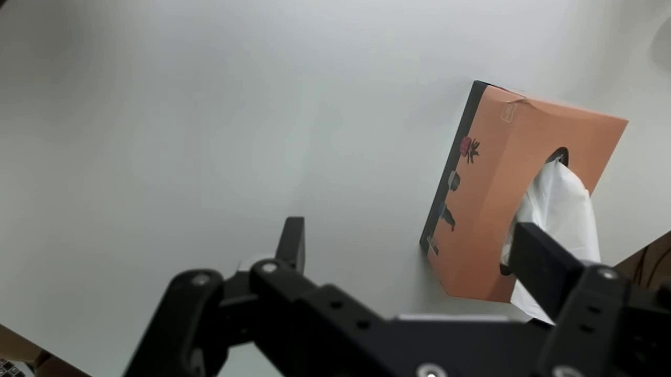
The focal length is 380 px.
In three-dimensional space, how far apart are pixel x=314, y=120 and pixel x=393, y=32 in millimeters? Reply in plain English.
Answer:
Roughly 140 millimetres.
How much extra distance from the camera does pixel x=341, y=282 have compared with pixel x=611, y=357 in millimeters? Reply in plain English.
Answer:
Around 511 millimetres, I think.
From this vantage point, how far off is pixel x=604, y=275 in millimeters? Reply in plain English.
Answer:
Roughly 114 millimetres from the viewpoint.
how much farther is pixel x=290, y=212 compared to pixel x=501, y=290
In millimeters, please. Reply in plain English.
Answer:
79 millimetres behind.
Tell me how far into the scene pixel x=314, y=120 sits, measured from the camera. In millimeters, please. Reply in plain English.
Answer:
Pixel x=314, y=120 sits about 484 millimetres away.
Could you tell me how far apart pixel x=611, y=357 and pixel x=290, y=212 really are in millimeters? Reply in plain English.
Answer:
Somewhere around 472 millimetres.
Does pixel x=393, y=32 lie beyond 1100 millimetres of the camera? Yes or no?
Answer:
no
